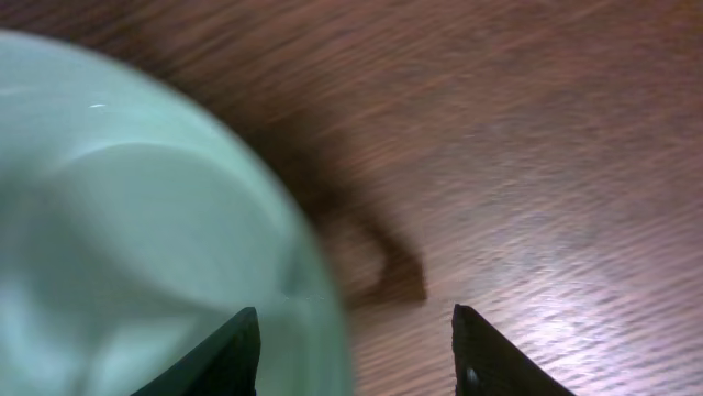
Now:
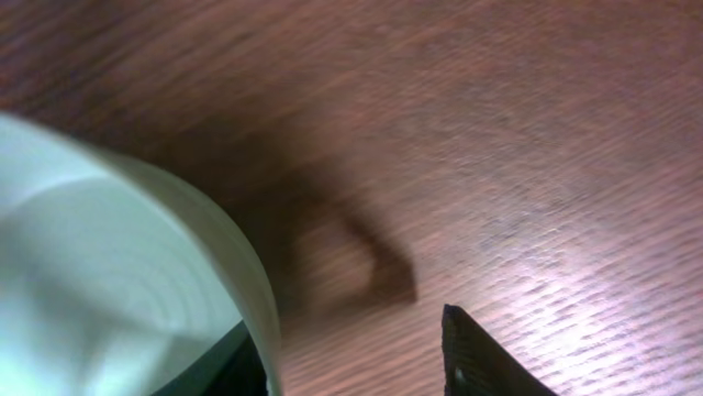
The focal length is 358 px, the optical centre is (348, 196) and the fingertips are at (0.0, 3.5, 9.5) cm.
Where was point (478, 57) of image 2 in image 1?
[573, 66]
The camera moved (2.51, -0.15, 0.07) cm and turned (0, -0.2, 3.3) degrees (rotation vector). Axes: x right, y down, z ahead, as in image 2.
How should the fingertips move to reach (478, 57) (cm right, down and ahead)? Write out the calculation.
Match in image 1: (573, 66)
Lens distortion: small
Corrected for the turn = (573, 66) rotated by (0, 0.2, -3.3) degrees = (567, 53)
Parallax in x = 567 - 478 = 89 px
Pixels from centre = 567 - 348 = 219 px
Depth = (focal length × move right - pixels from centre × move ahead) / parallax = (358 × 2.51 - 219 × 0.07) / 89 = (898.58 - 15.33) / 89 = 883.25 / 89 = 9.9 cm
Right of the camera = (x - centre x) × depth / focal length = (478 - 348) × 9.9 / 358 = 3.6 cm
Down from the camera = (y - centre y) × depth / focal length = (57 - 196) × 9.9 / 358 = -3.8 cm
Offset = (right, down, depth) - fingertips = (3.6, -3.8, 9.9) - (0.0, 3.5, 9.5) = (3.6, -7.3, 0.4) cm
Would the fingertips close on that exact spot? no
